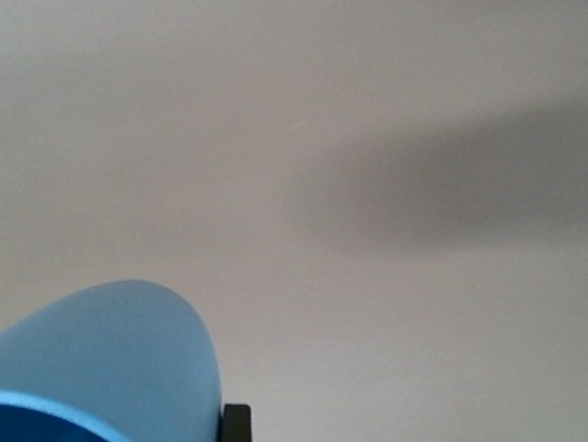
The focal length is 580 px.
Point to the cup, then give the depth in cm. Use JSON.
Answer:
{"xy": [78, 383], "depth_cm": 11.4}

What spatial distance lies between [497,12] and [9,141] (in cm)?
30.5

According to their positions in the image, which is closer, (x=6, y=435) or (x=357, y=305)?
(x=6, y=435)

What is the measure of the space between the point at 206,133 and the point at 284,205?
0.06 m

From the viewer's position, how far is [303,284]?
15.22 inches

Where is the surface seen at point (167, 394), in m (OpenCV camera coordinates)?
(-0.029, 0.040, 0.131)

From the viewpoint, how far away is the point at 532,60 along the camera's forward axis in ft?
0.93

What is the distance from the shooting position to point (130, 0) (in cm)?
30.9

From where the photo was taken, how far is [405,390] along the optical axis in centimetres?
41.8

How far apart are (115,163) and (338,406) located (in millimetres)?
245

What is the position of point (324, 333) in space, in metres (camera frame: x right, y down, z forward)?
(0.021, 0.079, 0.406)

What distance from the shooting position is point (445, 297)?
36.9 cm

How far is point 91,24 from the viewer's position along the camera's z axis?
320 millimetres

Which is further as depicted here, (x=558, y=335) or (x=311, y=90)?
(x=558, y=335)

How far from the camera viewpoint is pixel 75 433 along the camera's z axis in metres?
0.19

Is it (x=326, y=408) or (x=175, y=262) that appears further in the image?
(x=326, y=408)

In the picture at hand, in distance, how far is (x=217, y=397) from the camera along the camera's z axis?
167mm

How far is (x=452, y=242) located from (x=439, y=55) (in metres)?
0.11
